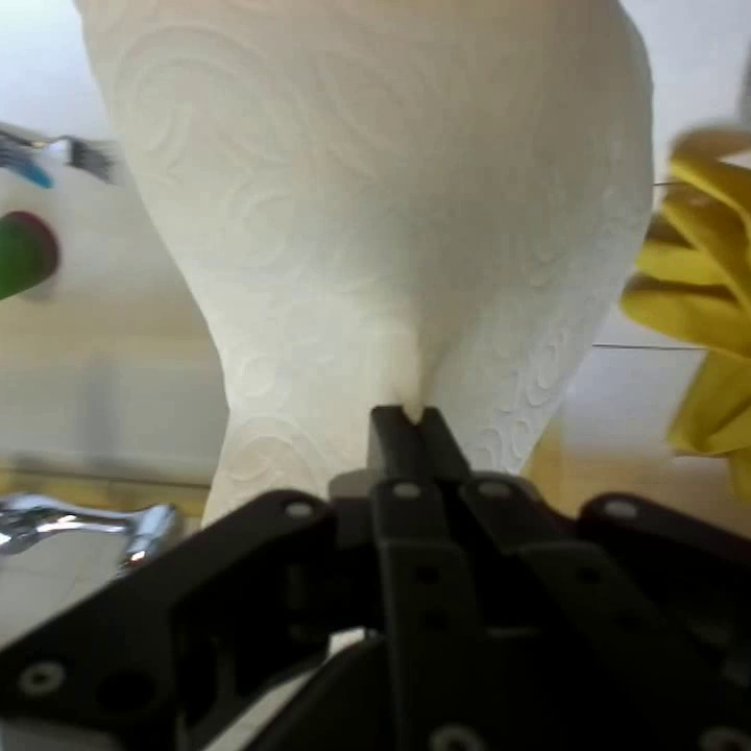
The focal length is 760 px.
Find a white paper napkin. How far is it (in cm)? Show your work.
Location: (363, 197)
Endpoints: (173, 257), (652, 176)
Size in pixels = sqrt((652 - 173)^2 + (257 - 176)^2) = 486 px
Actual size ≈ 11.0 cm
Depth = focal length * actual size / size in pixels = 760 * 11.0 / 486 = 17.2 cm
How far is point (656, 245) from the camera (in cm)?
45.7
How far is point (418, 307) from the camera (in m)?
0.168
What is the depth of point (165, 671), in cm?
8.8
